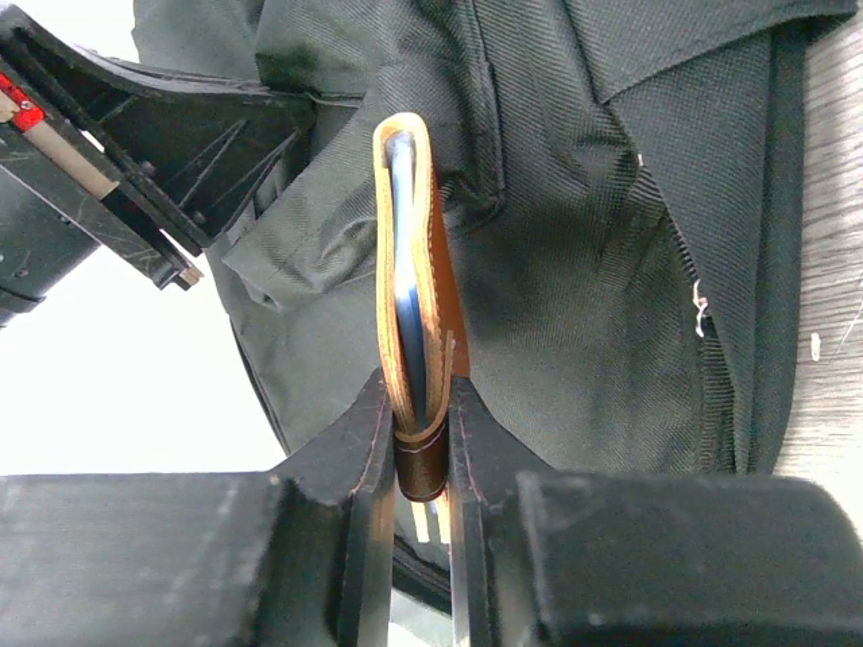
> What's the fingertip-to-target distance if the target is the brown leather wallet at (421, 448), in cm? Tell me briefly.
Distance is 3.4 centimeters.
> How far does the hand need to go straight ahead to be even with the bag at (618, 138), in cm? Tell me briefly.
Roughly 4.8 centimeters ahead of the tips.
